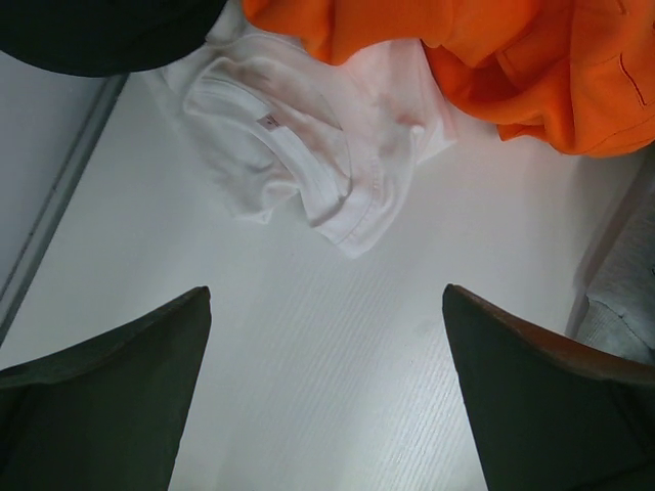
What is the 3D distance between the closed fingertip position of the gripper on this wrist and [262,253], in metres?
0.172

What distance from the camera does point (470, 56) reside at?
27.2 cm

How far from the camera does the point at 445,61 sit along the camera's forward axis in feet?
0.991

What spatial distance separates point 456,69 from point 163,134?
23.1 cm

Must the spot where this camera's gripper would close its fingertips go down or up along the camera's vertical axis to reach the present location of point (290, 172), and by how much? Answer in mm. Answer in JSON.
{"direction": "up", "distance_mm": 72}

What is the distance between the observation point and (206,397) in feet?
1.022

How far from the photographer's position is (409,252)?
31.9cm

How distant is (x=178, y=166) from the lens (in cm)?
31.0

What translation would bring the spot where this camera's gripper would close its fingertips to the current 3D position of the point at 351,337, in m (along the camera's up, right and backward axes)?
(-0.052, 0.018, -0.168)

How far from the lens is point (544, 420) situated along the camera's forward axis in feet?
0.262

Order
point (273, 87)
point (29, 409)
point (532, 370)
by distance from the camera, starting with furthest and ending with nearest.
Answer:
point (273, 87)
point (532, 370)
point (29, 409)

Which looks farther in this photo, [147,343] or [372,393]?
[372,393]

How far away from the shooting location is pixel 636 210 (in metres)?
0.317

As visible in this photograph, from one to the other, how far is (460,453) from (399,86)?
0.965ft

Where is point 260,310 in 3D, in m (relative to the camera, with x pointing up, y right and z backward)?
(-0.048, -0.055, -0.313)

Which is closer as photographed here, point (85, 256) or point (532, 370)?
point (532, 370)

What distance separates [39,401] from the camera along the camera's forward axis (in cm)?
6.3

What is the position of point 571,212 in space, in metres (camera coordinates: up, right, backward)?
(0.030, 0.197, -0.325)

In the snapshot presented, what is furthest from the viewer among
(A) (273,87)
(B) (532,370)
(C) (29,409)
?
(A) (273,87)

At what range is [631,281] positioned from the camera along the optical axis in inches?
11.69

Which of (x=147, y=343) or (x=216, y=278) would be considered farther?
(x=216, y=278)

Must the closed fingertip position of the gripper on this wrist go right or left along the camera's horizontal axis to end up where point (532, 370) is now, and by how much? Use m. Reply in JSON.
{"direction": "right", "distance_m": 0.045}

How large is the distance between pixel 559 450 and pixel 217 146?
0.279 metres

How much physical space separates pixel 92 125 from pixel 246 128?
0.127m

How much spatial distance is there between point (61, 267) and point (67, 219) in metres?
0.037

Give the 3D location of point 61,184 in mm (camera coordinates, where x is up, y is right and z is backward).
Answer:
(49, -207, -305)

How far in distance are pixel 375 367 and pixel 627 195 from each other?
0.252 metres
